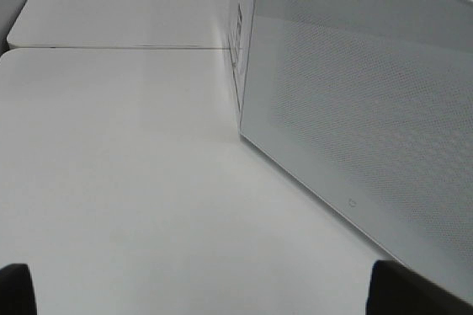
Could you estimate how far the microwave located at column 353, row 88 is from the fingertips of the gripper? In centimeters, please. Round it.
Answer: I estimate 30 cm.
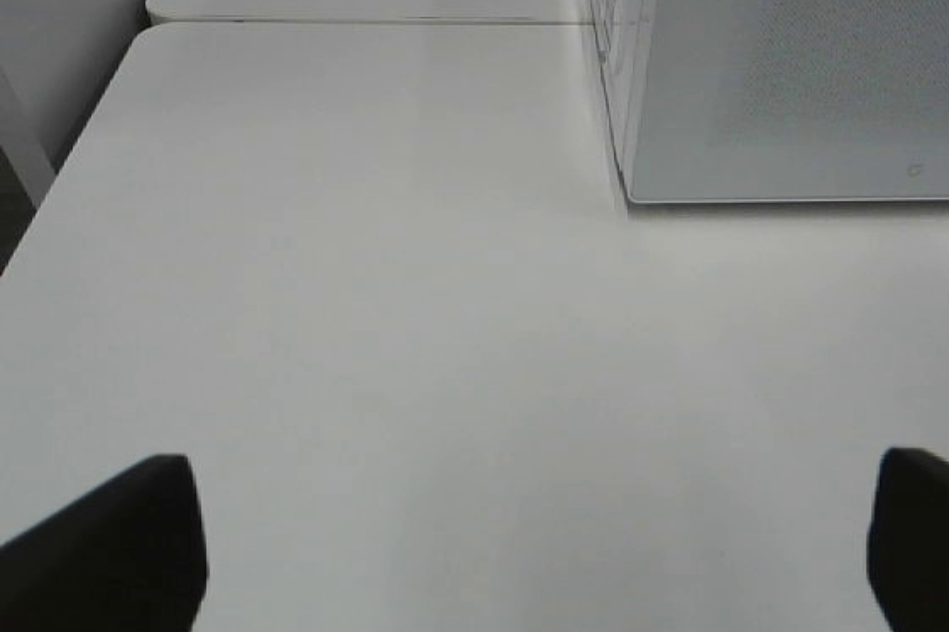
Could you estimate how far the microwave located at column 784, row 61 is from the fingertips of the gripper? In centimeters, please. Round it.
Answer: I estimate 38 cm.
